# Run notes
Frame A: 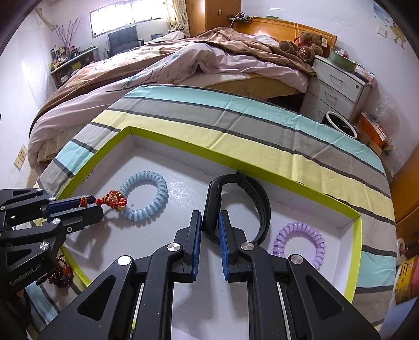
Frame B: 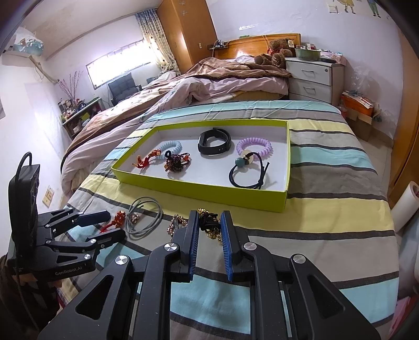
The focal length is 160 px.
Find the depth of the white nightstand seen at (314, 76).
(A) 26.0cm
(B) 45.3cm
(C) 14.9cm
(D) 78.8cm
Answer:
(D) 78.8cm
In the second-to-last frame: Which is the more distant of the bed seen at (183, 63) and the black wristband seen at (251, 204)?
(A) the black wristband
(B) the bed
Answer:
(B) the bed
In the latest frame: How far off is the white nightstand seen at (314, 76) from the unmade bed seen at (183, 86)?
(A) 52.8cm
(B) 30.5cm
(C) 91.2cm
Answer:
(C) 91.2cm
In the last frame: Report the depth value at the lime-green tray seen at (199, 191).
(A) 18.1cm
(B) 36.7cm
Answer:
(A) 18.1cm
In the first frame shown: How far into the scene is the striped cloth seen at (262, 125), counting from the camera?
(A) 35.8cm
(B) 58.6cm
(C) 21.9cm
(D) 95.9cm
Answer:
(C) 21.9cm
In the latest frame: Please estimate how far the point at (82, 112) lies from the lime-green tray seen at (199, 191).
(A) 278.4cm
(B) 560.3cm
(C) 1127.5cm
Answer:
(A) 278.4cm
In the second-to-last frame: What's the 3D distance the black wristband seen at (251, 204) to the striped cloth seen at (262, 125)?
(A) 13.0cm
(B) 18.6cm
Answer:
(A) 13.0cm
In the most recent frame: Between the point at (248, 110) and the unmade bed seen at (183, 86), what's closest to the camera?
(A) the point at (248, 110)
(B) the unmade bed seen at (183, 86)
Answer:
(A) the point at (248, 110)
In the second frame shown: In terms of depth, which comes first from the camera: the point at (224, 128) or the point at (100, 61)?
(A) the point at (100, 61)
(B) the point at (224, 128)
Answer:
(B) the point at (224, 128)
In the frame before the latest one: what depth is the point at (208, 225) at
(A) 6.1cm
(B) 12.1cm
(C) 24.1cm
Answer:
(B) 12.1cm
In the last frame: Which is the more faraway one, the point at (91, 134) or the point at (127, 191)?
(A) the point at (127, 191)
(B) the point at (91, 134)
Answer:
(B) the point at (91, 134)
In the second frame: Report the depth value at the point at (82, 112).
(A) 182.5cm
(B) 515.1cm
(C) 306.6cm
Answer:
(A) 182.5cm
